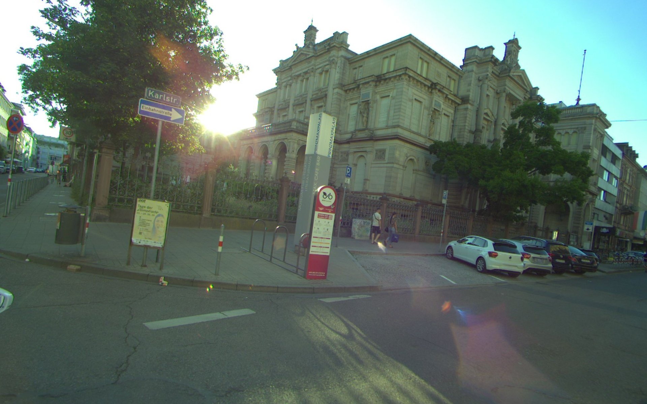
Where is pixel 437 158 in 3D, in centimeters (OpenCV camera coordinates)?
(1087, -489, 3225)

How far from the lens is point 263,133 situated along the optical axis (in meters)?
36.4

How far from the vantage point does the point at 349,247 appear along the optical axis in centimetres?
1410

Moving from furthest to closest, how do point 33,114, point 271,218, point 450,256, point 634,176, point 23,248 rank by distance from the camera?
point 634,176 → point 33,114 → point 450,256 → point 271,218 → point 23,248

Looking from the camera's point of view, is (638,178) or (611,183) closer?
(611,183)

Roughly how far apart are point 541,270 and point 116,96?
727 inches

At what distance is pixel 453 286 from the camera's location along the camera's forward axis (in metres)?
10.2

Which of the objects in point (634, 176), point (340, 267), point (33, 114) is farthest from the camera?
point (634, 176)

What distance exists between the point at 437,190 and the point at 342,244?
21.5 metres

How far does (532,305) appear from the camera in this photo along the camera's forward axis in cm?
857

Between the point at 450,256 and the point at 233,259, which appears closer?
the point at 233,259

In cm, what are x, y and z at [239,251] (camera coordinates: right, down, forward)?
(-252, 114, 976)

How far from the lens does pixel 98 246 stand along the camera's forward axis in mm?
7808

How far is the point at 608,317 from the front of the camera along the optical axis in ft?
27.1

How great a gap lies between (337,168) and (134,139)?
24027mm

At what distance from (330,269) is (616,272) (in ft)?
84.7

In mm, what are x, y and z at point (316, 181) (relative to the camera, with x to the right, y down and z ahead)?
(-254, -864, 10147)

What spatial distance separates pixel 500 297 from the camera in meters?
9.29

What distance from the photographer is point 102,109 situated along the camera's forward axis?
11.3 meters

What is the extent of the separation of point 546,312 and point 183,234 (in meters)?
10.7

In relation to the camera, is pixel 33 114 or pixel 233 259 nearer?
pixel 233 259

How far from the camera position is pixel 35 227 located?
9426mm

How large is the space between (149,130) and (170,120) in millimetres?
7226
